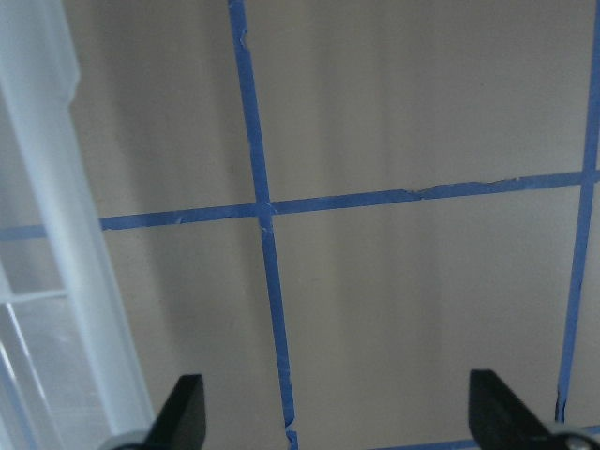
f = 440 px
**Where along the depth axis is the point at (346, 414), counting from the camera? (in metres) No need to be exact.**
0.38 m from the camera.

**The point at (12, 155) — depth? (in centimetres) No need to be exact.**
I'd say 30 cm.

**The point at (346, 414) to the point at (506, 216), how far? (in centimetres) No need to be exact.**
The distance is about 22 cm.

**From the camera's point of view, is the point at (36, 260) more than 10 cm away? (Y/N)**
Y

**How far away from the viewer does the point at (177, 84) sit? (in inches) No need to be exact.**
It's 11 in away.

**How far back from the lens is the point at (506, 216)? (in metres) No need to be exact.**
The camera is 0.33 m from the point at (506, 216).

